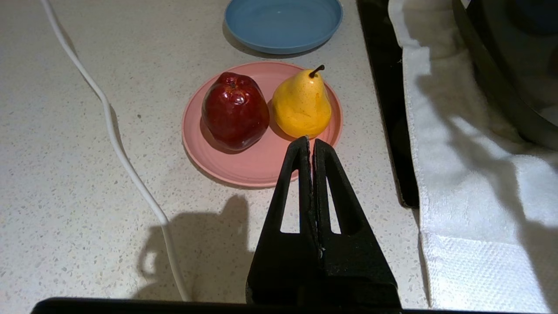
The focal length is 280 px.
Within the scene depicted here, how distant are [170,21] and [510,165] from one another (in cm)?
55.9

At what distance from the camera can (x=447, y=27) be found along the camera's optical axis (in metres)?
0.464

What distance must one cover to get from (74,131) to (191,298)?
279 millimetres

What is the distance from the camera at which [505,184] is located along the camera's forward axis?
0.315 metres

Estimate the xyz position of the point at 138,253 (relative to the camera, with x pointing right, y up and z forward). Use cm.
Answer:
(-14.5, -9.7, 29.5)

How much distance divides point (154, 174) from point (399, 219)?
28.9cm

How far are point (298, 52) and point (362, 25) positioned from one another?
0.469 ft

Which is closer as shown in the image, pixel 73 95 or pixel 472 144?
pixel 472 144

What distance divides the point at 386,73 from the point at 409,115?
0.091 metres

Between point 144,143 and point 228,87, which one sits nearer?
point 228,87

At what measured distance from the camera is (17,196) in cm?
33.1

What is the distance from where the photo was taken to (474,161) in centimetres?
33.6

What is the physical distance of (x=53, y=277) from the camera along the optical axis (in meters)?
0.284

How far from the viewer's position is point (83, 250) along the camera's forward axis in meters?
0.297

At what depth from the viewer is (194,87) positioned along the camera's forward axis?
42.2 cm

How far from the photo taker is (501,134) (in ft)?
1.153

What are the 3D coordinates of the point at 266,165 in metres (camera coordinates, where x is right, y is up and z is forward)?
(-0.015, -0.005, 0.343)

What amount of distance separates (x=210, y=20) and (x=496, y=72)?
444 mm

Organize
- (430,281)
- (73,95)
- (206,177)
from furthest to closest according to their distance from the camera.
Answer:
(73,95) → (206,177) → (430,281)

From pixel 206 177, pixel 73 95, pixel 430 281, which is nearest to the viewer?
pixel 430 281

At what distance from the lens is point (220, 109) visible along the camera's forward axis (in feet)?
0.971

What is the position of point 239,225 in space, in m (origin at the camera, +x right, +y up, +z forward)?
(-0.042, -0.071, 0.310)
